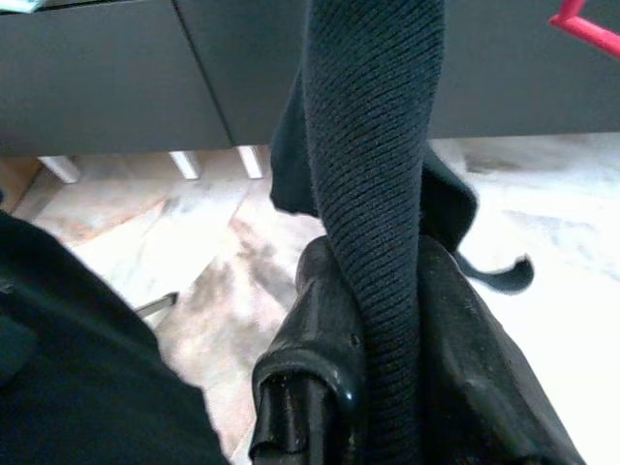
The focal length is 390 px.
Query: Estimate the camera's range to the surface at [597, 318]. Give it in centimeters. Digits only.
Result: 74.2
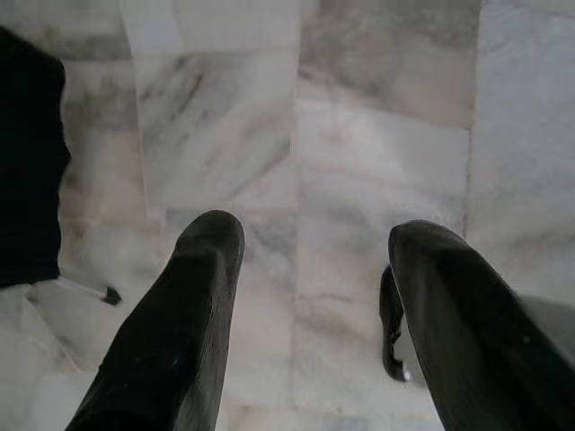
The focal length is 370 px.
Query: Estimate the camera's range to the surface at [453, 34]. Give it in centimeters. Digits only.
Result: 63.2
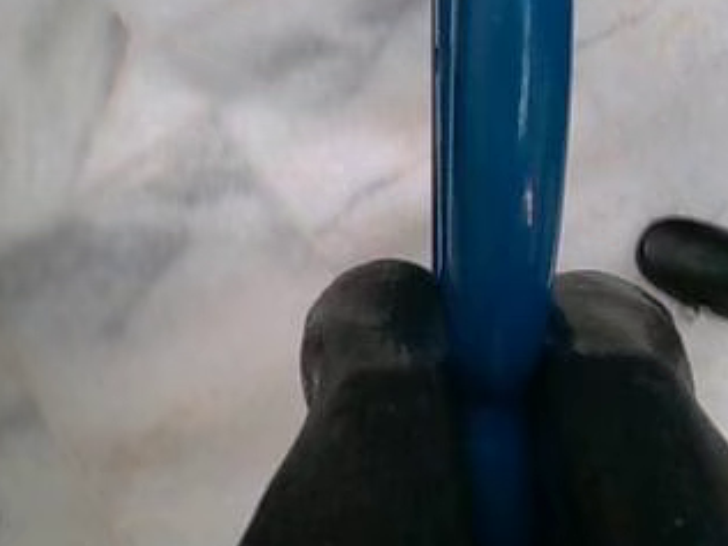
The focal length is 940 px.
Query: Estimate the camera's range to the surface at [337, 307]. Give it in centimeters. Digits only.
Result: 8.7
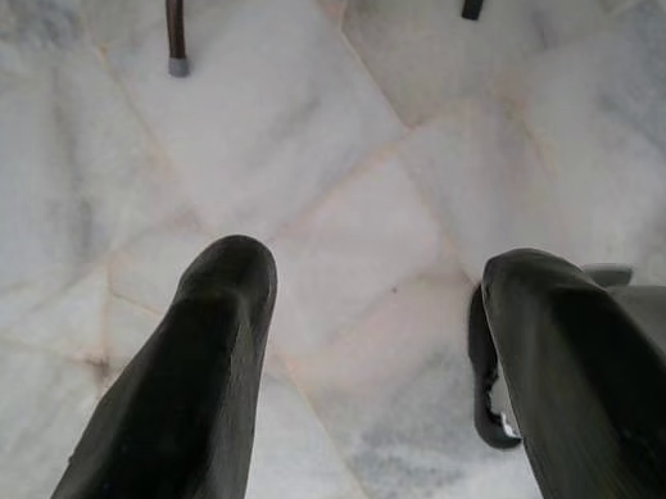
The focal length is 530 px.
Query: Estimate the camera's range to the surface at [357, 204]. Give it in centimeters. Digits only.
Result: 64.0
